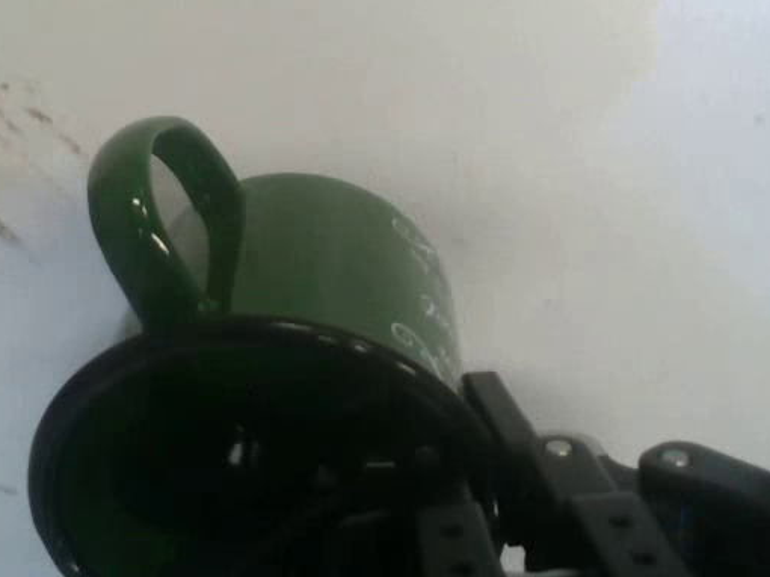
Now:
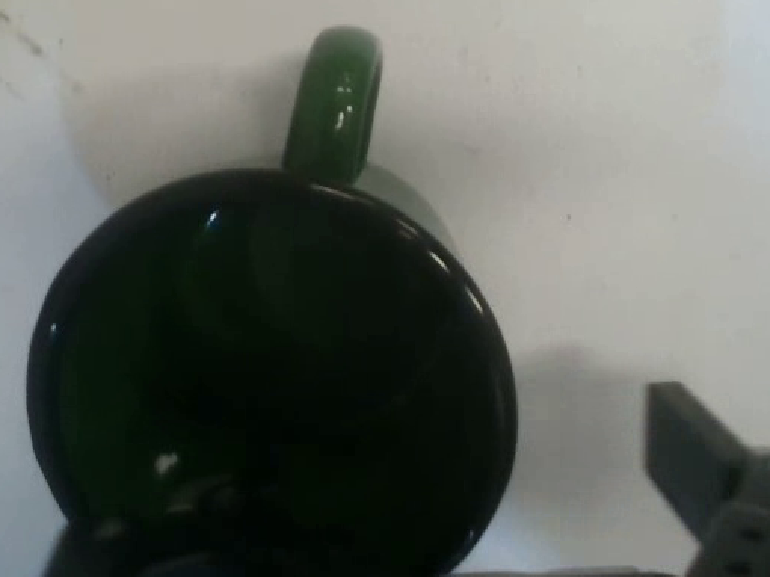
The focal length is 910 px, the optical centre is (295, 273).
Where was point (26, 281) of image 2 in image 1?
[53, 352]
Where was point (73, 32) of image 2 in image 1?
[107, 134]
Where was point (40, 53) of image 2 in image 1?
[76, 151]
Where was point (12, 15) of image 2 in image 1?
[54, 118]
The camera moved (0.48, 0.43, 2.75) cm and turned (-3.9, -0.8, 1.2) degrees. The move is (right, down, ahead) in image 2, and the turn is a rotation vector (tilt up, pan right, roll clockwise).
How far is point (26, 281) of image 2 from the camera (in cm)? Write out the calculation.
In image 1: (53, 352)
Lens distortion: small
Without the rotation = (53, 352) rotated by (3.9, 0.8, -1.2) degrees = (68, 295)
Disparity in x = 68 - 26 = 42 px
Pixels from centre = 68 - 295 = -227 px
Depth = (focal length × move right - pixels from centre × move ahead) / disparity = (910 × 0.48 - (-227) × 2.75) / 42 = (436.8 - (-624.25)) / 42 = 1061.05 / 42 = 25.3 cm
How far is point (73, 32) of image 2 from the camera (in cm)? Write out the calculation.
In image 1: (107, 134)
Lens distortion: small
Without the rotation = (107, 134) rotated by (3.9, 0.8, -1.2) degrees = (114, 74)
Disparity in y = 74 - 32 = 42 px
Pixels from centre = 74 - 273 = -199 px
Depth = (focal length × move down - pixels from centre × move ahead) / disparity = (910 × 0.43 - (-199) × 2.75) / 42 = (391.3 - (-547.25)) / 42 = 938.55 / 42 = 22.3 cm
